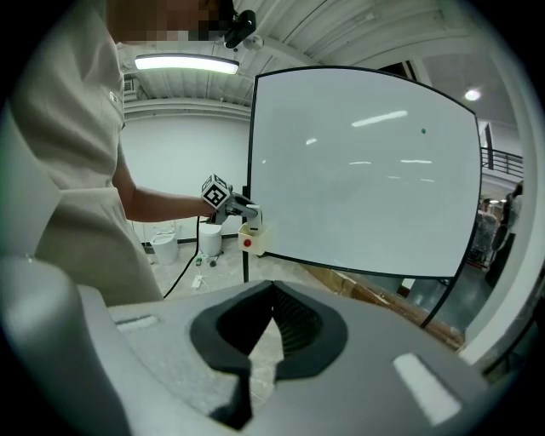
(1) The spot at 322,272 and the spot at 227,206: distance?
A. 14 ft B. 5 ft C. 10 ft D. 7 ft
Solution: B
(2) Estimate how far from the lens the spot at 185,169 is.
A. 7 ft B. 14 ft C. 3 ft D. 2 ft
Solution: A
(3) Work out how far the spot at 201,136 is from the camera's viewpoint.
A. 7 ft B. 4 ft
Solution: A
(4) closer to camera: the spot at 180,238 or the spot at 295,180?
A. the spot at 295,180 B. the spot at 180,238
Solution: A
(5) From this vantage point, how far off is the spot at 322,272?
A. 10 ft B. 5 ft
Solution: B
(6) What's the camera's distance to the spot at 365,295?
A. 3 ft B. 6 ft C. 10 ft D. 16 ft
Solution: A
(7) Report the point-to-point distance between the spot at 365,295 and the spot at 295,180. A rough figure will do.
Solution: 4 ft
